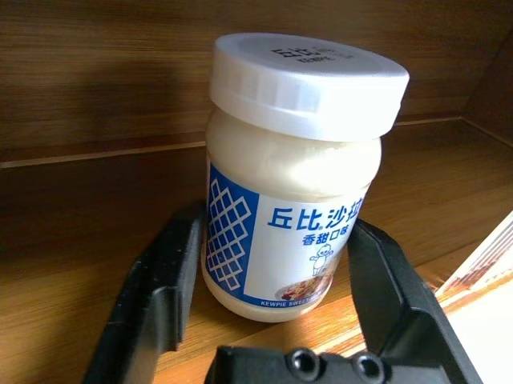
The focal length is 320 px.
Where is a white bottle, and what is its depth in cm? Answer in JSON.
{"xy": [307, 106], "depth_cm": 6.9}
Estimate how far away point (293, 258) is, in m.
0.096
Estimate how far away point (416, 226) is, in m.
0.190
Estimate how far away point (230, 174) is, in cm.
8.7
